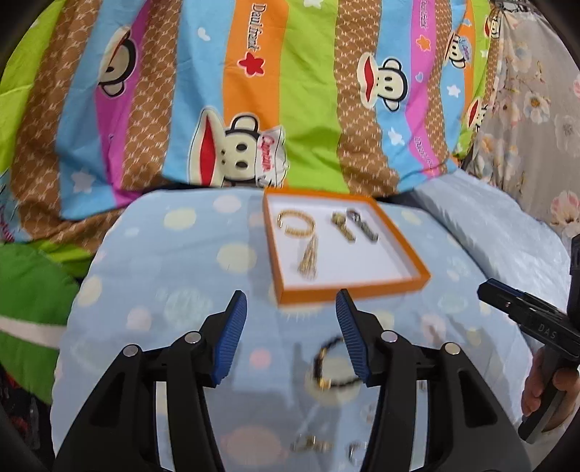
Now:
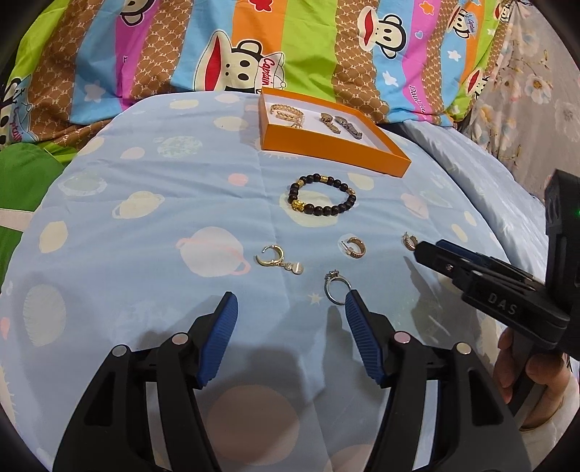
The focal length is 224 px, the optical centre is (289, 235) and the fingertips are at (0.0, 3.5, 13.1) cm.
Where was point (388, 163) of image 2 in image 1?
[408, 286]
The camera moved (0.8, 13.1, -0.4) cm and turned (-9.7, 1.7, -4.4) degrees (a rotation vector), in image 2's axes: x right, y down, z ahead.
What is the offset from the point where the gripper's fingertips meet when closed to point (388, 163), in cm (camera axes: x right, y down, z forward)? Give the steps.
Match in image 1: (408, 286)
Lens distortion: too large to triangulate
Depth ~ 27.2 cm
Right of the camera ~ 13.4 cm
Down from the camera ~ -9.8 cm
From the fingertips = (right, down, depth) - fingertips = (13.4, -9.8, 27.2) - (0.0, 3.5, 13.1) = (13.4, -13.3, 14.1) cm
Would the fingertips close on that exact spot? no
